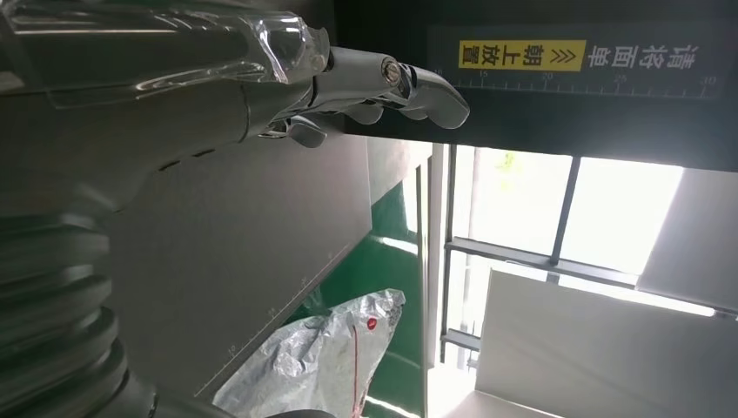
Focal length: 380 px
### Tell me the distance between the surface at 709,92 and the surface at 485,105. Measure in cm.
about 15.5 centimeters

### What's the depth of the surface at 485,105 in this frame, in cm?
about 33.8 centimeters

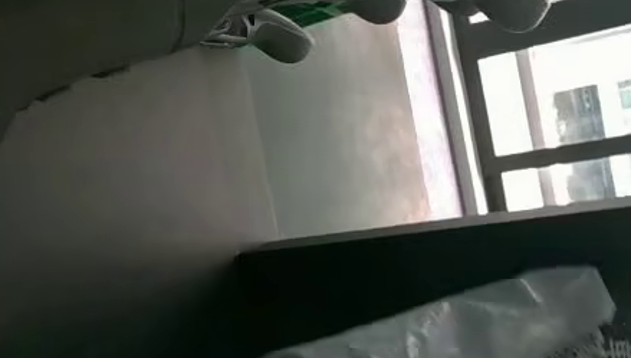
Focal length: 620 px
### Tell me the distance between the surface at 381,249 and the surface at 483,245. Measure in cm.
about 6.4 centimeters

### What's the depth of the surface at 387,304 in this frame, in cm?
about 36.9 centimeters

